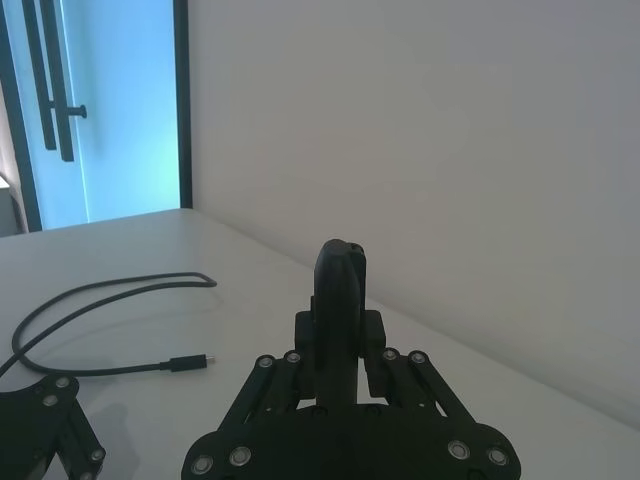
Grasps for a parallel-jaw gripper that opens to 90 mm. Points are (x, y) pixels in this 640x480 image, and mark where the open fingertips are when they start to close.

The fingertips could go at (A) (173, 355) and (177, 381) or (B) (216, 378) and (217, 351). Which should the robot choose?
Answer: A

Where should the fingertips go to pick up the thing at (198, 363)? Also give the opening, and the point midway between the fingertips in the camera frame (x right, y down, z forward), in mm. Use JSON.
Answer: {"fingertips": [[178, 391], [182, 346]], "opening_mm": 56, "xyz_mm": [-114, 103, 317]}

